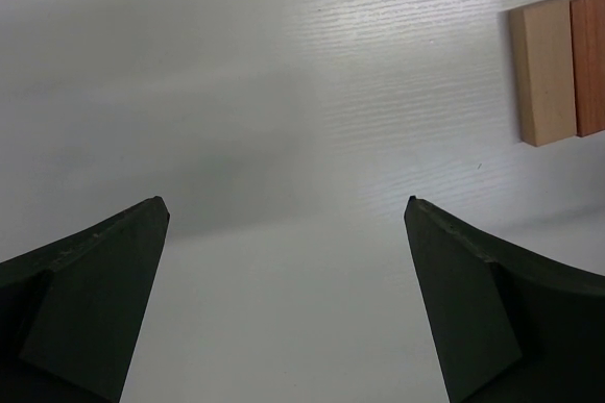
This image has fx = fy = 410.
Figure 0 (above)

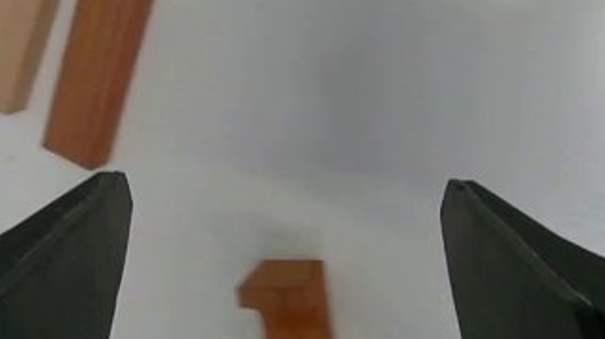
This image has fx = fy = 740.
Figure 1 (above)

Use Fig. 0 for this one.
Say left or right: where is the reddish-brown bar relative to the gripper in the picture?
right
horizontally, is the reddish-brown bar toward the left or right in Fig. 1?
left
